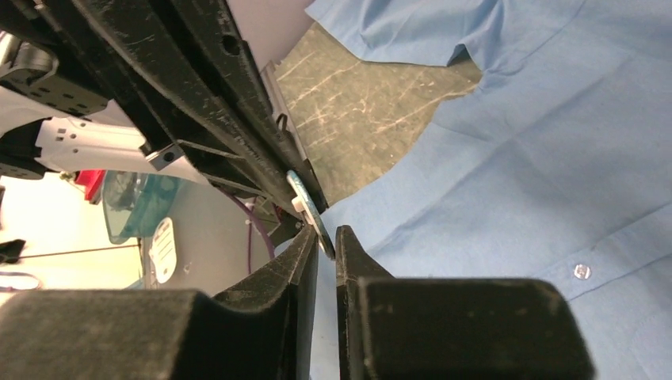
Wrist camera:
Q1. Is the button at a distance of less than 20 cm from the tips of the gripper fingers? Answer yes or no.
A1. no

